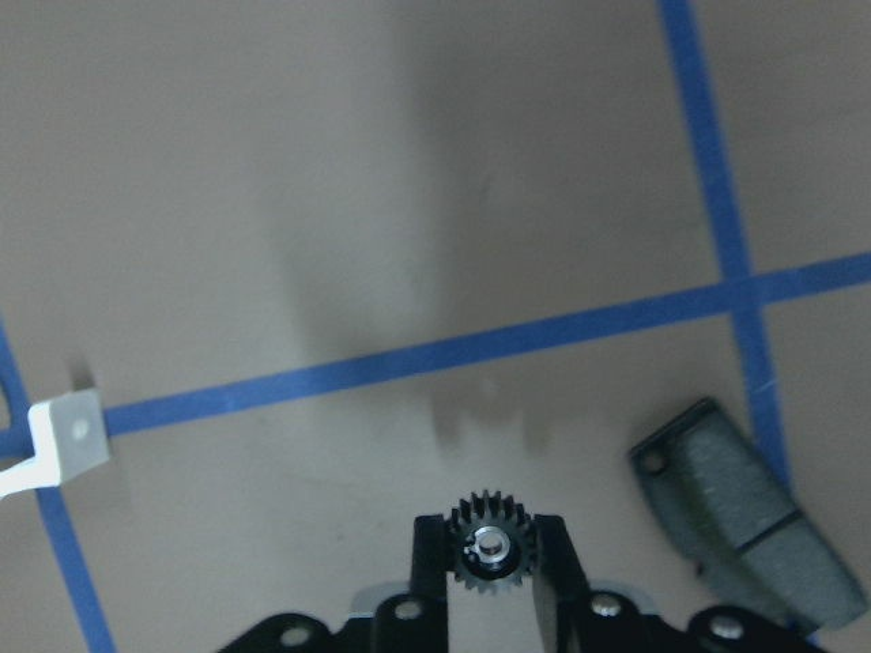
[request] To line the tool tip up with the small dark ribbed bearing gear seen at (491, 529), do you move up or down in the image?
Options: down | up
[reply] up
